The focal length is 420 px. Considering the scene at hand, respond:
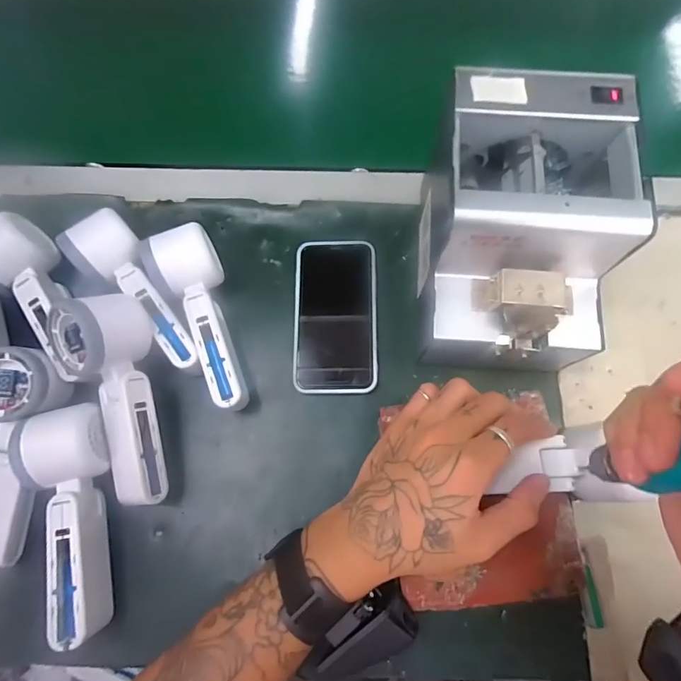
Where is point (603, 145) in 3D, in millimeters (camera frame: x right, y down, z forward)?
(186, -138, 298)

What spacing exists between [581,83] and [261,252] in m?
0.29

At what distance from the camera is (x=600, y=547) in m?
0.33

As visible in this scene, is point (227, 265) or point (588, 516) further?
point (227, 265)

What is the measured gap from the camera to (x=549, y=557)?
296 millimetres

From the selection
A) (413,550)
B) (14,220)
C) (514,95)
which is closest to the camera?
(413,550)

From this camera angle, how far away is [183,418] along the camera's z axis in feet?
1.24

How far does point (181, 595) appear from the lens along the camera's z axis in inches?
13.34

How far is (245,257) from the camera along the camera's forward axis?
0.42 m

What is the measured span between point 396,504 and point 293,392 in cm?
14.8

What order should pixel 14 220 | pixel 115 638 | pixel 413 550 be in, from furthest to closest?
pixel 14 220
pixel 115 638
pixel 413 550

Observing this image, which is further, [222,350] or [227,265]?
[227,265]

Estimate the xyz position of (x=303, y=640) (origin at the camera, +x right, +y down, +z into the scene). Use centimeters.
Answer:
(-2.3, 18.5, 26.0)

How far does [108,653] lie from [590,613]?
360 millimetres

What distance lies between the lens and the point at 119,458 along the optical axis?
1.108ft

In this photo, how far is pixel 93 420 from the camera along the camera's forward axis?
0.34 m

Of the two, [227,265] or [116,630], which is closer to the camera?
[116,630]

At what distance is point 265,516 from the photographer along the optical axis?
354 mm

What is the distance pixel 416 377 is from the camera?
38.2cm

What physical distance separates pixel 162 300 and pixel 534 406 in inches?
12.45

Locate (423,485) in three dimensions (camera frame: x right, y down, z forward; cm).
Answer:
(5.1, 8.9, 25.8)

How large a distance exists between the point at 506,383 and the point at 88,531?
361mm

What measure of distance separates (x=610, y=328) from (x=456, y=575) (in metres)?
0.26
